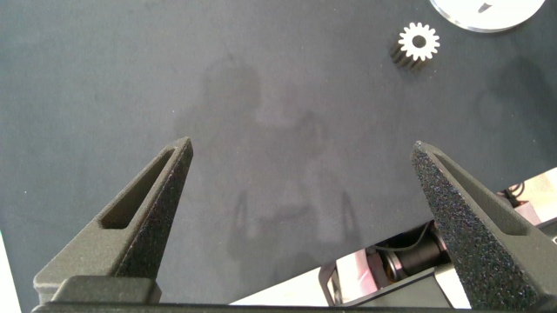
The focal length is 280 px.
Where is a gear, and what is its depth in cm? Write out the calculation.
Location: (412, 51)
Endpoints: (401, 39), (432, 54)
Size in pixels = sqrt((432 - 401)**2 + (54 - 39)**2) = 34 px
Real size ~ 3.6 cm
Depth = focal length * real size / size in pixels = 280 * 3.6 / 34 = 29.6 cm
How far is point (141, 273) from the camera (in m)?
0.078
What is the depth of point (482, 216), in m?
0.083
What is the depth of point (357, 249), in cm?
29.4
